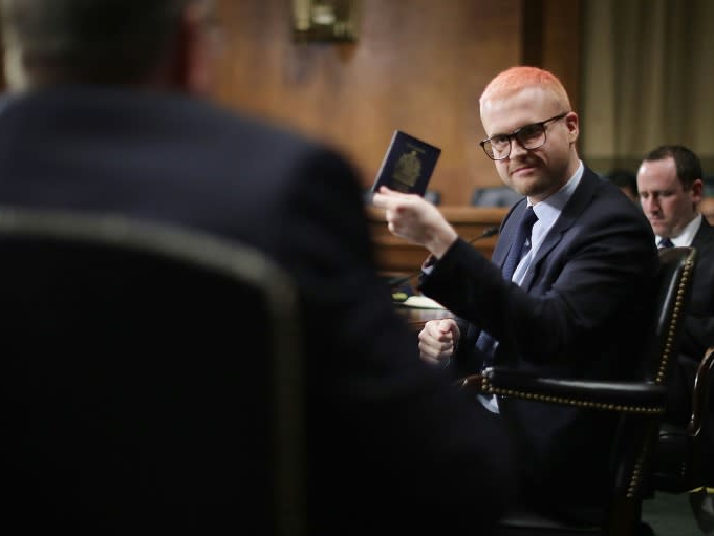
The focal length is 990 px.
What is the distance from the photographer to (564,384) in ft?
6.08

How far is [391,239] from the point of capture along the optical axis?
520 centimetres

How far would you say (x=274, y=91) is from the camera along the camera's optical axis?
794cm

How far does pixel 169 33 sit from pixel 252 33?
740cm

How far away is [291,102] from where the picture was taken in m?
7.92

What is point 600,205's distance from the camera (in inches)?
82.8

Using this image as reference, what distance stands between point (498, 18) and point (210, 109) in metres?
7.19

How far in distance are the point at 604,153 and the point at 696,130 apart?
2.28 feet

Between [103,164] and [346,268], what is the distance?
7.4 inches

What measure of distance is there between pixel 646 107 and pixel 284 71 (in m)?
2.82

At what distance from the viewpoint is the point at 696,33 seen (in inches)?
293

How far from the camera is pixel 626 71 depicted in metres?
7.57

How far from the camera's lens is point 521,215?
2360 mm

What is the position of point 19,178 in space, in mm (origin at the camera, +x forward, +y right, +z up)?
(702, -241, 64)

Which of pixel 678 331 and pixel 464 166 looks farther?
pixel 464 166

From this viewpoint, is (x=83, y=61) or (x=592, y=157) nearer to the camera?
(x=83, y=61)

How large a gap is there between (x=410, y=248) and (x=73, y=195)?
454 centimetres

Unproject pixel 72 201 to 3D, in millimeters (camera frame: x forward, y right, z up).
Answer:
(684, -197, 46)

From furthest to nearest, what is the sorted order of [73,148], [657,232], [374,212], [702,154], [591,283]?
[702,154], [374,212], [657,232], [591,283], [73,148]

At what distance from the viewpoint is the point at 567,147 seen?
86.1 inches

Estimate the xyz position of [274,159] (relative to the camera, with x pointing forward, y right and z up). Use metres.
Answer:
(0.70, -0.06, 0.08)

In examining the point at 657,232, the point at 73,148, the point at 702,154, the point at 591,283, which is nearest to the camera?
the point at 73,148
